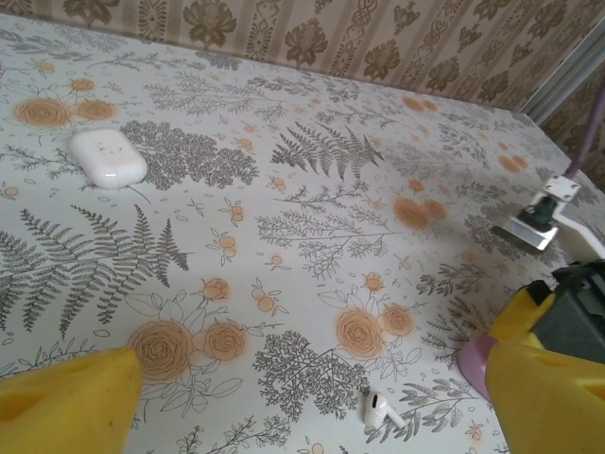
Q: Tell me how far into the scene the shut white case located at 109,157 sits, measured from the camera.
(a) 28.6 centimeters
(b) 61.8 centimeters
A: (a) 28.6 centimeters
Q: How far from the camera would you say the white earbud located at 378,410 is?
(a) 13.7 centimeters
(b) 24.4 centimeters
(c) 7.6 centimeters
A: (b) 24.4 centimeters
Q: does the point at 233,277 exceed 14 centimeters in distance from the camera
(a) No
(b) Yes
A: (b) Yes
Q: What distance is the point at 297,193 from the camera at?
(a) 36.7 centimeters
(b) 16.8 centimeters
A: (a) 36.7 centimeters
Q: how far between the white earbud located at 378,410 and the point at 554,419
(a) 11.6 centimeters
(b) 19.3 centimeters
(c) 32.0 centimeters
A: (b) 19.3 centimeters
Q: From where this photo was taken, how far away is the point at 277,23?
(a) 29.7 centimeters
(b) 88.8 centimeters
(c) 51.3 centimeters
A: (c) 51.3 centimeters
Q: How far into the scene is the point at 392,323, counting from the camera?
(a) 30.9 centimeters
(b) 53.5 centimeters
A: (a) 30.9 centimeters
